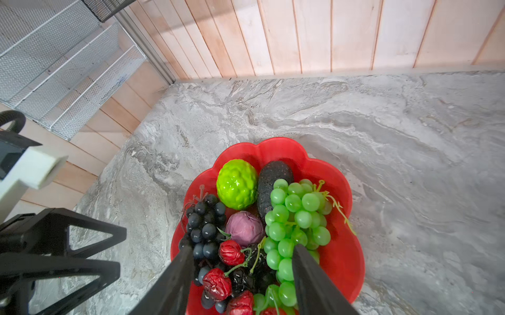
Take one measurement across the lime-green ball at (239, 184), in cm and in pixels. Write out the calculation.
Real size ≈ 5.9 cm
Edge pixels: (216, 184), (257, 184)
Size in pixels = 257 - 216 = 41 px
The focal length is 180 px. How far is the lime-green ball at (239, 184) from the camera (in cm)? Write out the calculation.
Depth = focal length × real size / size in pixels = 180 × 5.9 / 41 = 25.9 cm
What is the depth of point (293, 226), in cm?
20.2
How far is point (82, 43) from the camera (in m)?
0.513
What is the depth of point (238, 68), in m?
0.547
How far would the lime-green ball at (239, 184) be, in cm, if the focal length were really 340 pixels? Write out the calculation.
Depth = focal length × real size / size in pixels = 340 × 5.9 / 41 = 48.9 cm
